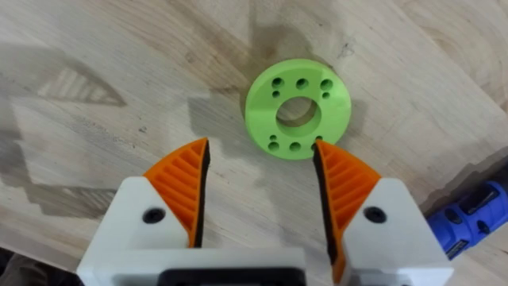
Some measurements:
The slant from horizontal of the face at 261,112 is 0°.
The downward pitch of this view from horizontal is 59°.
